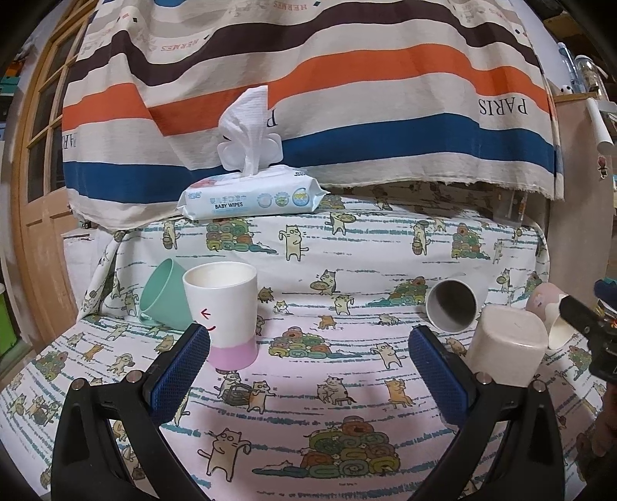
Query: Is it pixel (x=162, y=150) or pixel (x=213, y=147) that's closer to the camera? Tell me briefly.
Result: Looks like pixel (x=162, y=150).
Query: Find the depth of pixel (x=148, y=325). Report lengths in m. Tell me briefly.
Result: Somewhere near 0.297 m.
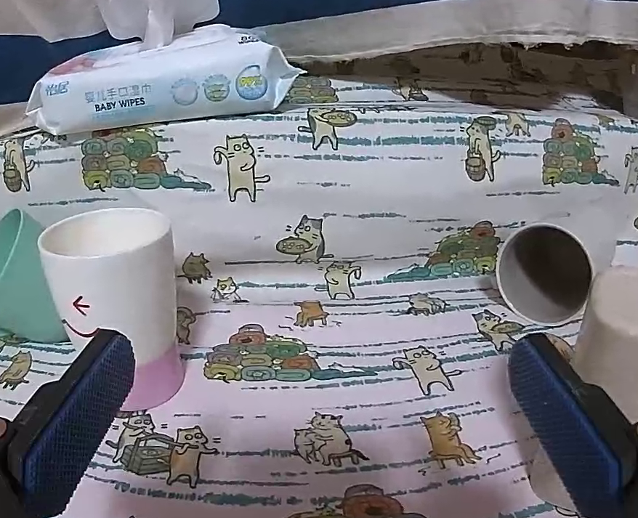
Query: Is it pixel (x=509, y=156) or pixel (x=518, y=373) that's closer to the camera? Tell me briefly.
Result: Looks like pixel (x=518, y=373).
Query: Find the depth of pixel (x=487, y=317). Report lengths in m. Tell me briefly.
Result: Somewhere near 0.331 m.
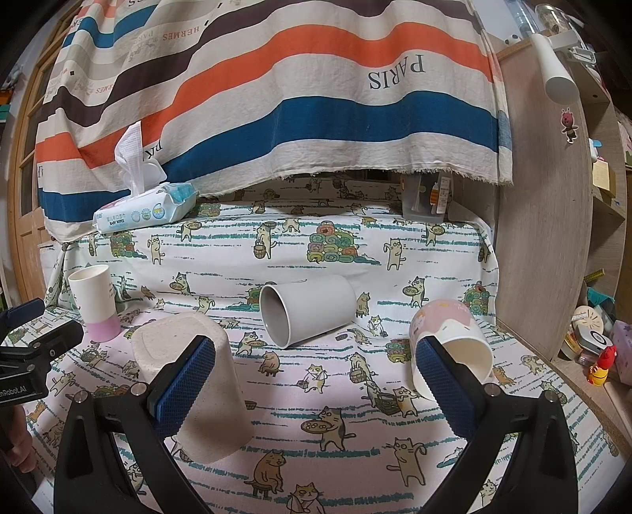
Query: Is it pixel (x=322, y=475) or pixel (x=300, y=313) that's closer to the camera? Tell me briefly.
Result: Looks like pixel (x=322, y=475).
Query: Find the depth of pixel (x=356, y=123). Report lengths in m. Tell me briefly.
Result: Somewhere near 0.313 m.
